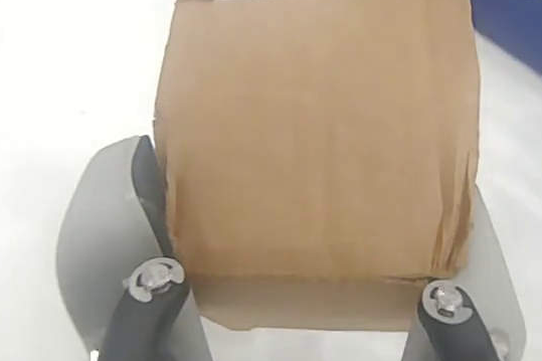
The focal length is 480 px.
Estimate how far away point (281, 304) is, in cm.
11.5
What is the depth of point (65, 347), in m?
0.210
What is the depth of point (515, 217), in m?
0.362
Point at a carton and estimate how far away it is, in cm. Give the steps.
Pixel: (315, 120)
Edge pixels: (157, 155), (479, 155)
Apparent span = 479 - 157 = 322 px
Physical span ~ 7.8 cm
Distance = focal length * physical span / apparent span = 480 * 7.8 / 322 = 11.6 cm
